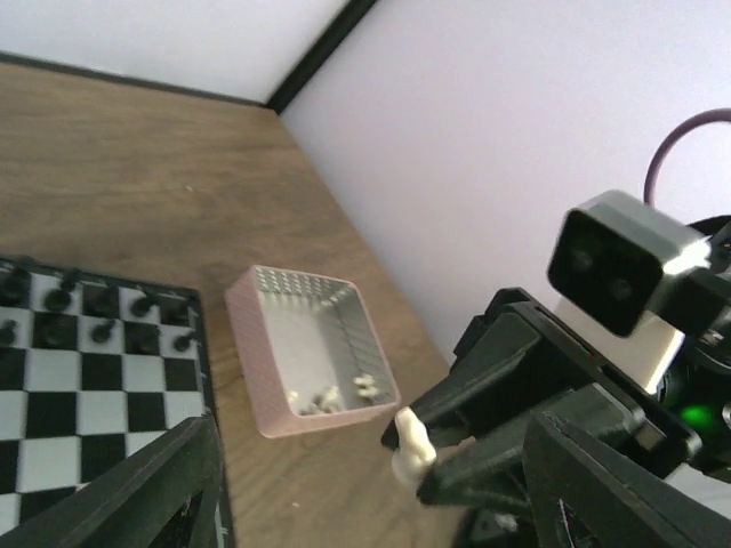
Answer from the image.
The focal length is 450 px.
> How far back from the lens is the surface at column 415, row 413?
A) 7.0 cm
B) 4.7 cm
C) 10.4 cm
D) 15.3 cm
D
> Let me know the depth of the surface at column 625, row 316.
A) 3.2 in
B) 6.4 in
B
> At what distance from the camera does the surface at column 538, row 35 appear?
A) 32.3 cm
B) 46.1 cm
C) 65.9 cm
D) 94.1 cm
C
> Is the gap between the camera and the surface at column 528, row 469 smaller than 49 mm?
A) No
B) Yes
A
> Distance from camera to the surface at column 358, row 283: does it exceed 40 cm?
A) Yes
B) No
A
